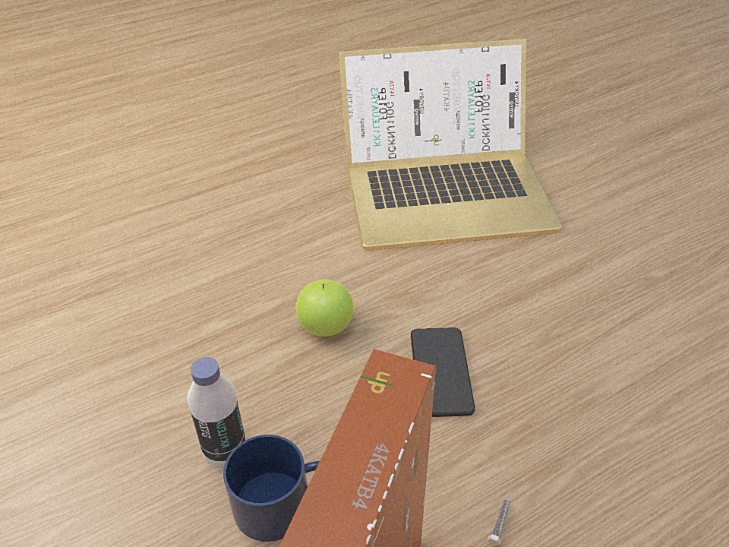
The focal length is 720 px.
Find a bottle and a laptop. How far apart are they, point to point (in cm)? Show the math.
Bottle: pixel (214, 412), depth: about 79.5 cm
Laptop: pixel (440, 145), depth: about 131.2 cm
Gap in the image plane: about 49.1 cm
Depth gap = 131.2 - 79.5 = 51.7 cm
Distance = sqrt(gap in the image plane^2 + depth gap^2) = sqrt(49.1^2 + 51.7^2) = 71.3 cm
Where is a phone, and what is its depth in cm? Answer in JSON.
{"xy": [449, 369], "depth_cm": 96.5}
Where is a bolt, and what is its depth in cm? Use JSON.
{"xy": [499, 524], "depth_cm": 80.0}
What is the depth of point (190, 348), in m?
1.009
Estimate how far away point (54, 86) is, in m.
1.570
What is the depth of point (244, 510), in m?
0.761
